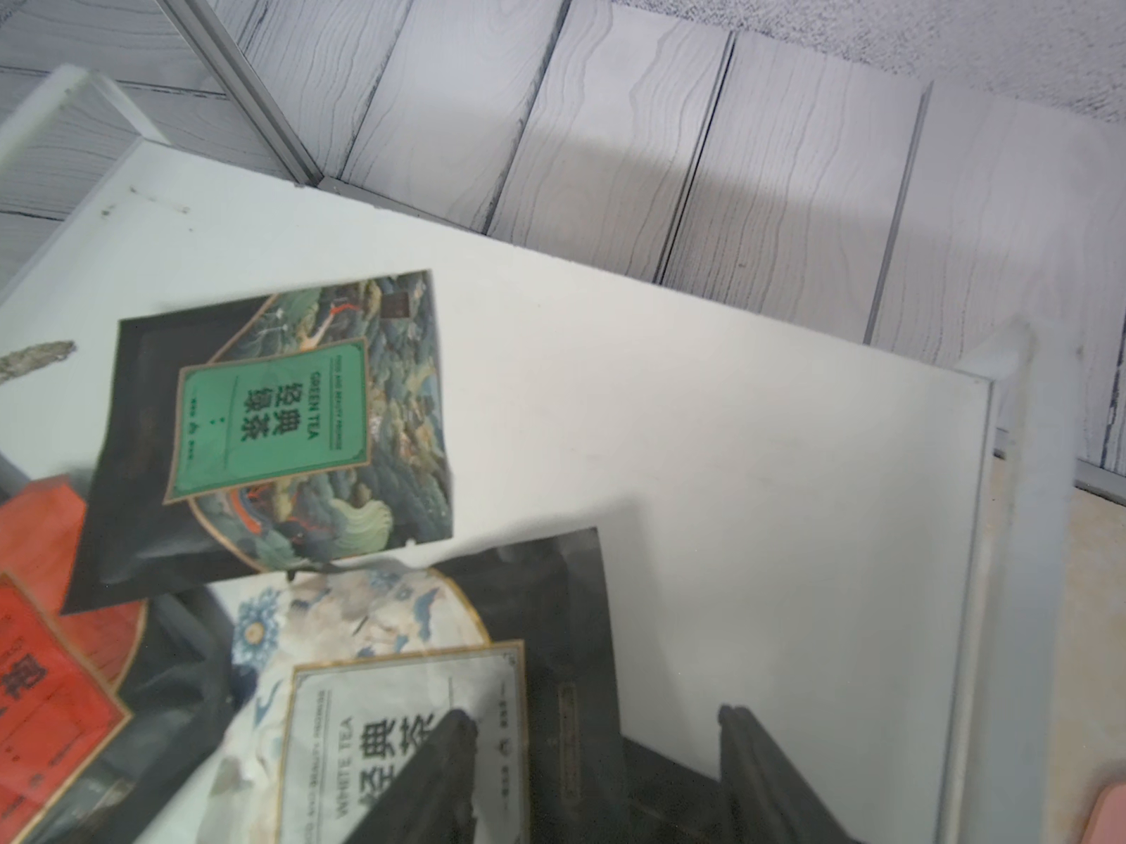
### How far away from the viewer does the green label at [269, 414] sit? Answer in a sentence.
Seen from the camera, the green label at [269, 414] lies at a depth of 12.7 cm.

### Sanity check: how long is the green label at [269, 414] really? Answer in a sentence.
The maximum extent of the green label at [269, 414] is roughly 5.1 cm.

